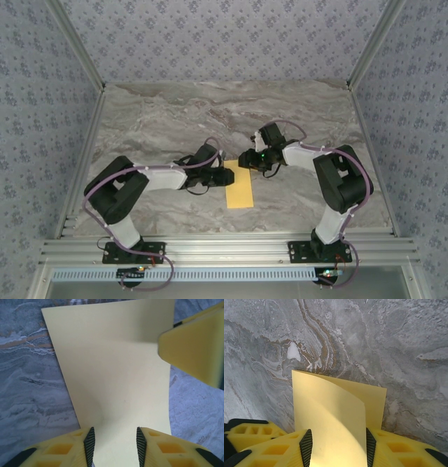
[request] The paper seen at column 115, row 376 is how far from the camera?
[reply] 10.9 centimetres or so.
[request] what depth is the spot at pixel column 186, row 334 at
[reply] Around 7.0 centimetres.
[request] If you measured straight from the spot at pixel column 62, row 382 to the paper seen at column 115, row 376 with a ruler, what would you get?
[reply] Straight line: 4.1 centimetres.
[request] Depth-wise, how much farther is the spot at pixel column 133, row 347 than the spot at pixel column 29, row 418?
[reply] Looks like 4.1 centimetres.
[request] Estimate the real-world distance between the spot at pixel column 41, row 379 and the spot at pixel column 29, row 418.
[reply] About 2.3 centimetres apart.
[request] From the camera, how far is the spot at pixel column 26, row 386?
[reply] I'd estimate 7.5 centimetres.
